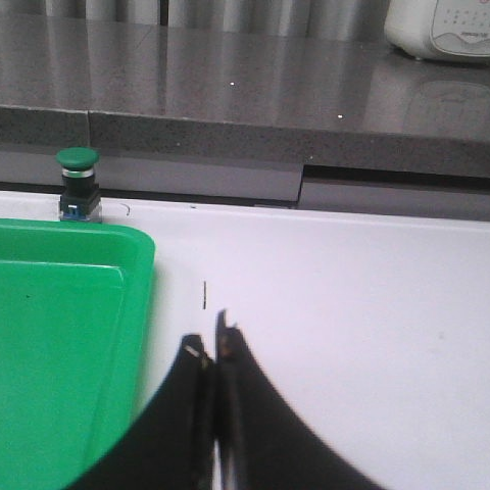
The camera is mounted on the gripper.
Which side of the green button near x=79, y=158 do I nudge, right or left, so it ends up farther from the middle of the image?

right

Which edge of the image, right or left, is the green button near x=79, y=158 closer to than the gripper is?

left

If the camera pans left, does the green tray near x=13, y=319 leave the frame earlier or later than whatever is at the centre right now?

later

